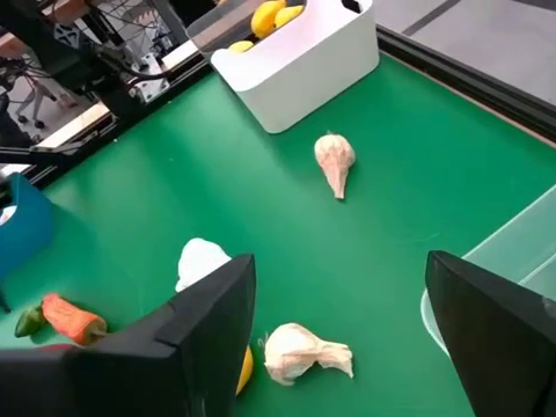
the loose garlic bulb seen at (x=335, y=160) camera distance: 38.6 cm
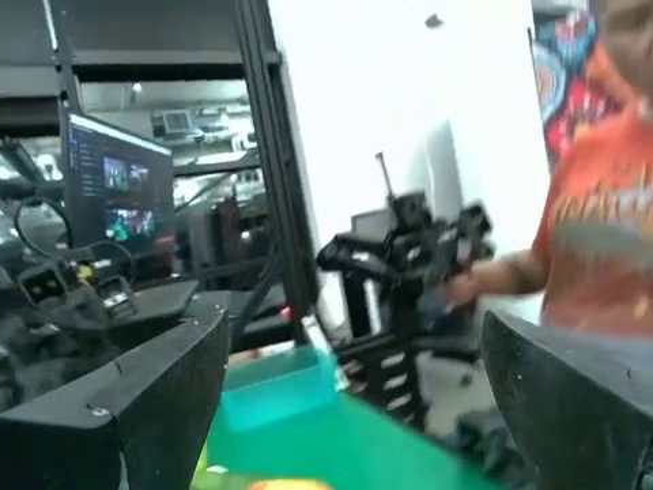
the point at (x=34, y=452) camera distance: 3.9 cm
